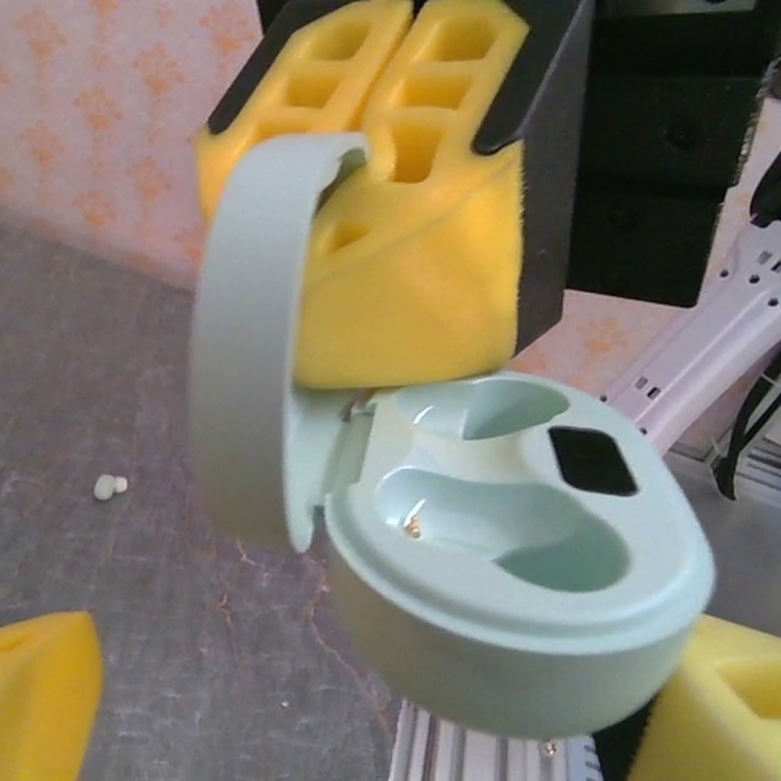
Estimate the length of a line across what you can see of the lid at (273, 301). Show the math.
True size ≈ 4.4 cm
Opposite edges: (252, 539), (289, 136)
Size in pixels = √((289 − 252)² + (539 − 136)²) = 405 px
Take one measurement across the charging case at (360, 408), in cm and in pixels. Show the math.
True size ≈ 5.8 cm
Opposite edges: (208, 245), (639, 707)
Size in pixels = √((639 − 208)² + (707 − 245)²) = 632 px
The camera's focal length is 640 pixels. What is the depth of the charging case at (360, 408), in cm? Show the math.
Depth = focal length × true size ÷ size in pixels = 640 × 5.8 ÷ 632 = 5.9 cm
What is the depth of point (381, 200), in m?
0.08
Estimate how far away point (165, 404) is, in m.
0.61
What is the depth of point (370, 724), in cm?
41.7
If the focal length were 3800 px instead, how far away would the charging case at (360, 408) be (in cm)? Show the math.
Depth = focal length × true size ÷ size in pixels = 3800 × 5.8 ÷ 632 = 34.9 cm
